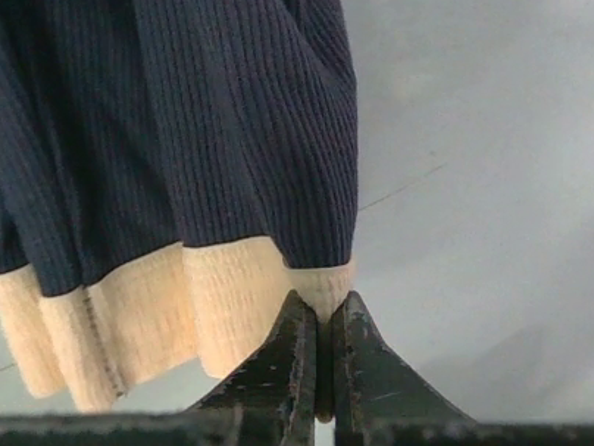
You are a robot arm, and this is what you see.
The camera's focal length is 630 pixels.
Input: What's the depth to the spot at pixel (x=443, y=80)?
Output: 22.6 centimeters
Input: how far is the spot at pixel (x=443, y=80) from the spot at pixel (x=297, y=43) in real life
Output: 9.7 centimeters
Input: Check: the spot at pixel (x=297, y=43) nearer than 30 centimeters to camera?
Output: yep
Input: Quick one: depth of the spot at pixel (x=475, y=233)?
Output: 25.2 centimeters
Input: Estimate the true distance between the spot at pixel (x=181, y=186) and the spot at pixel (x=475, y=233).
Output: 13.7 centimeters
